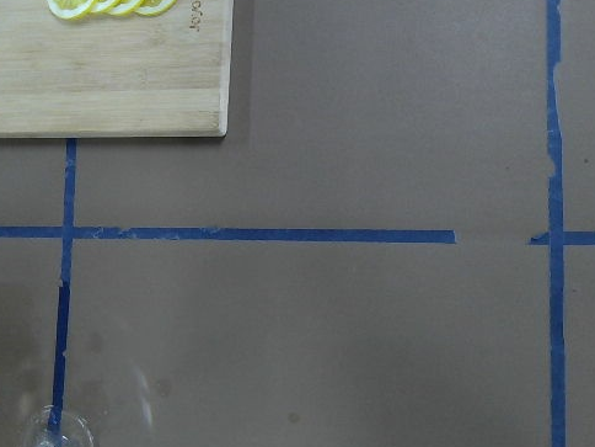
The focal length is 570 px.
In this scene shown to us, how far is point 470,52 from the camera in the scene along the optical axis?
0.445m

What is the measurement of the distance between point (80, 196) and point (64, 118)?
0.222 ft

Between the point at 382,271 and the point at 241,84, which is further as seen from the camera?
the point at 241,84

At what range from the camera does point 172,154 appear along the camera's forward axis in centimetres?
48.0

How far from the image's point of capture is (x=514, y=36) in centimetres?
44.1

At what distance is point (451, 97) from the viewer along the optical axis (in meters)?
0.445

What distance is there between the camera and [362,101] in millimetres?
457

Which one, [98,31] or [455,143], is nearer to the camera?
[455,143]

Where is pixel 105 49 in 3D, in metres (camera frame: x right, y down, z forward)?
(-0.165, -0.148, 0.479)

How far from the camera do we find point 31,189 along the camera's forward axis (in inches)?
19.64

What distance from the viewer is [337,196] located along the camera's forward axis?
0.454m

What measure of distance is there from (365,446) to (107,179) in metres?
0.304

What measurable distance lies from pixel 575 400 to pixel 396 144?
0.745 ft

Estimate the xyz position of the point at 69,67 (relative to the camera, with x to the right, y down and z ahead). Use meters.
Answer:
(-0.197, -0.135, 0.484)

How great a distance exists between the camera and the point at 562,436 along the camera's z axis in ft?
1.358

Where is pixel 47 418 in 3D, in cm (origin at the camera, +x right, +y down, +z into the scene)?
(-21.3, 16.5, 47.8)

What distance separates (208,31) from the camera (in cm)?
46.5

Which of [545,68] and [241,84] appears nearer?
[545,68]

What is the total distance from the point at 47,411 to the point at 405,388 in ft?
0.983

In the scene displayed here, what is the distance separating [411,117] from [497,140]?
0.067m

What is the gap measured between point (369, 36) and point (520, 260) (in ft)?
0.692
